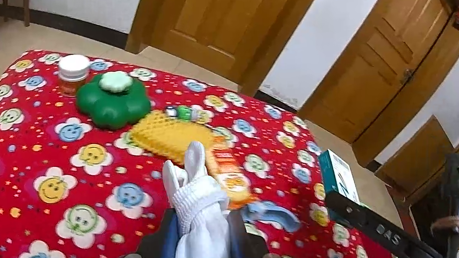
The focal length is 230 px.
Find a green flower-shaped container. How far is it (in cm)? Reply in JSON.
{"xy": [112, 103], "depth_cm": 24.3}
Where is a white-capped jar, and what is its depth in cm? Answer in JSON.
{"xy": [72, 74], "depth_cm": 23.3}
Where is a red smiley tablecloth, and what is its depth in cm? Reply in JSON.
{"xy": [19, 190], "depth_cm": 15.6}
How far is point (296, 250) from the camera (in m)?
0.24
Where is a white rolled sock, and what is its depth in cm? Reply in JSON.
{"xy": [199, 227], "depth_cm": 10.6}
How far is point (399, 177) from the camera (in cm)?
184.1
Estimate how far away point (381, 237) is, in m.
0.13
